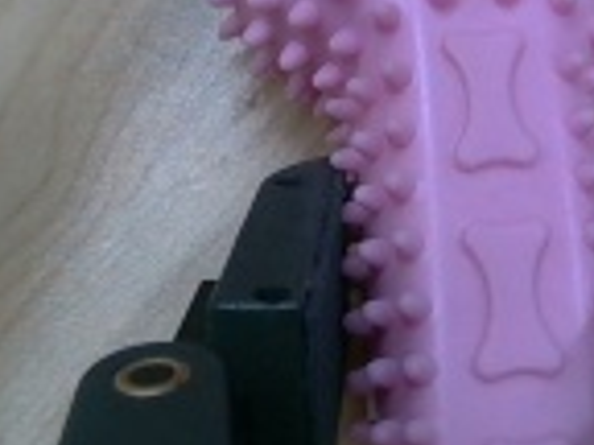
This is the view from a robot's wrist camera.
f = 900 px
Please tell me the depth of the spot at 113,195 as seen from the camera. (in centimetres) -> 11.7
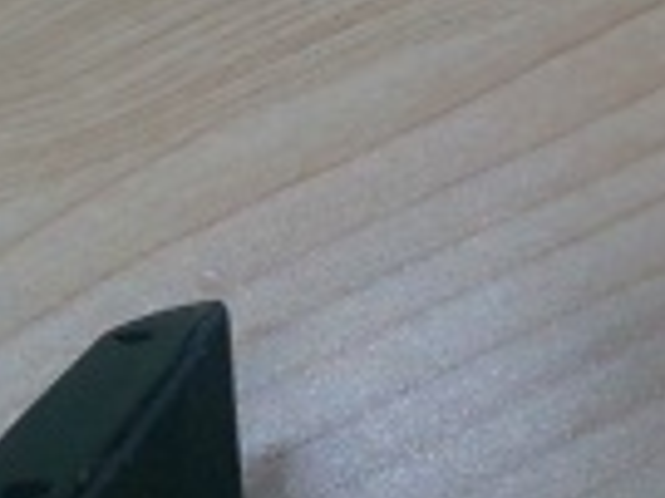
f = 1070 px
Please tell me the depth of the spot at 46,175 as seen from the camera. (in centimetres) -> 13.2
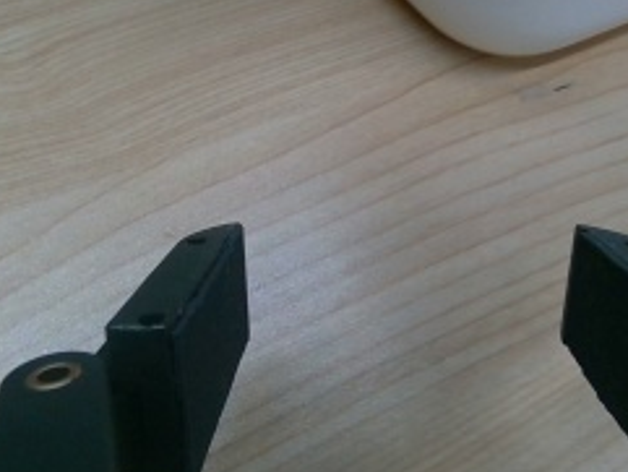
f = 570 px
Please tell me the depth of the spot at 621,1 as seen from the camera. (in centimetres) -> 14.9
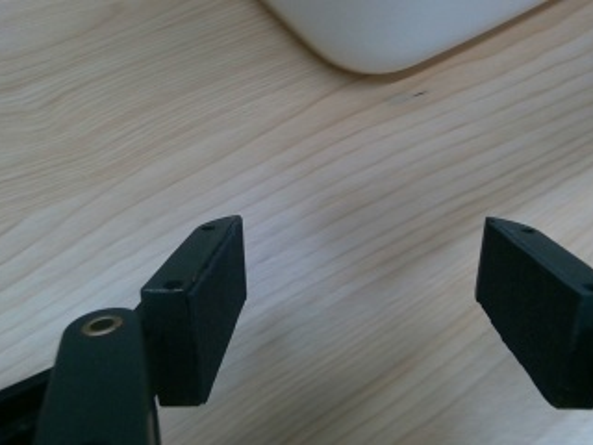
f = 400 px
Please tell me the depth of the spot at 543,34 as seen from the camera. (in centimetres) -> 18.1
